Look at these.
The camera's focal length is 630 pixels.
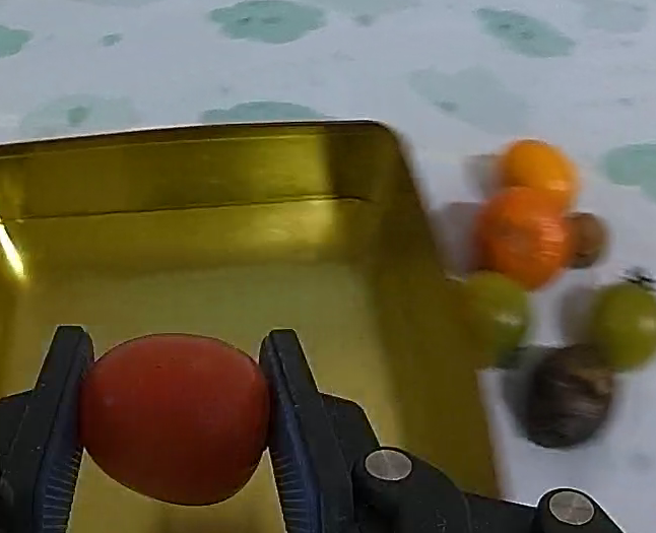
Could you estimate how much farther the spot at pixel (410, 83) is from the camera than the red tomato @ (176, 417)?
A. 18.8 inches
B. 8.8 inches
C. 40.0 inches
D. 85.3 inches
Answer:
B. 8.8 inches
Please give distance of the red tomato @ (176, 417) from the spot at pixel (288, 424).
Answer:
0.7 inches
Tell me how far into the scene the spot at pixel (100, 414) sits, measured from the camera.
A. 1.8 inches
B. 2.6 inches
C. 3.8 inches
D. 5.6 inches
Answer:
C. 3.8 inches
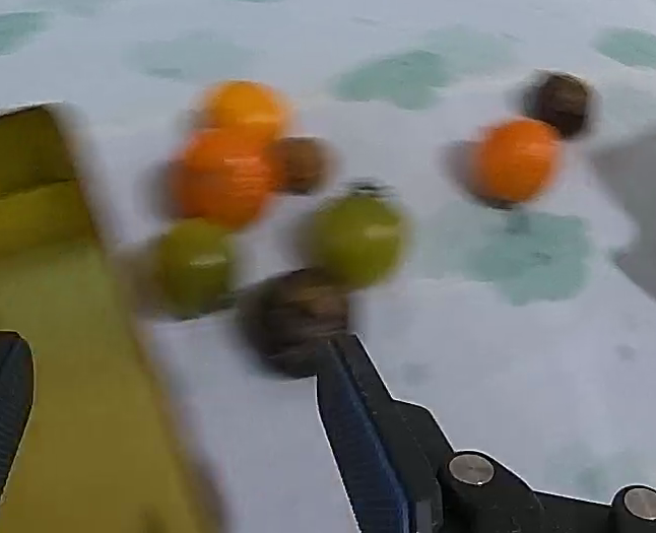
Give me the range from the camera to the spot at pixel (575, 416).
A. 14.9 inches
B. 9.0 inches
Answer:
B. 9.0 inches
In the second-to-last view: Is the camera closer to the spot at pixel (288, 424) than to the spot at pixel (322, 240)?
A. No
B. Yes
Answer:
B. Yes
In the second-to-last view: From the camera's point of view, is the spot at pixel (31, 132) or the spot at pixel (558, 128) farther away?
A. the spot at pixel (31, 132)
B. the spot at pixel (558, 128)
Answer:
B. the spot at pixel (558, 128)
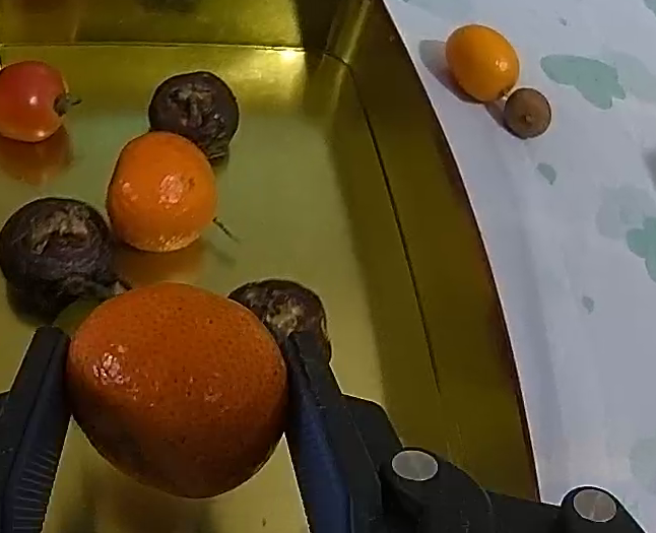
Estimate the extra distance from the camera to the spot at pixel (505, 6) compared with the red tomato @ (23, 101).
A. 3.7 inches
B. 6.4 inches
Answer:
B. 6.4 inches
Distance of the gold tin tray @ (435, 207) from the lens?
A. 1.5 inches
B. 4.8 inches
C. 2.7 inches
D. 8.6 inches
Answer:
D. 8.6 inches
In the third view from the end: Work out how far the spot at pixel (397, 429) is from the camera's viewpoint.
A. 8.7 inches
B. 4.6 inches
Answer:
A. 8.7 inches
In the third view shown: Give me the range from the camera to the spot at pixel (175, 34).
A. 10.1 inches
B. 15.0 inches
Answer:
A. 10.1 inches
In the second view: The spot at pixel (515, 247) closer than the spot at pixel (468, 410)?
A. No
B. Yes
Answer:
A. No
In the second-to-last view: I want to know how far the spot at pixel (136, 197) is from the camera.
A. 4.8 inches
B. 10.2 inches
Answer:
B. 10.2 inches
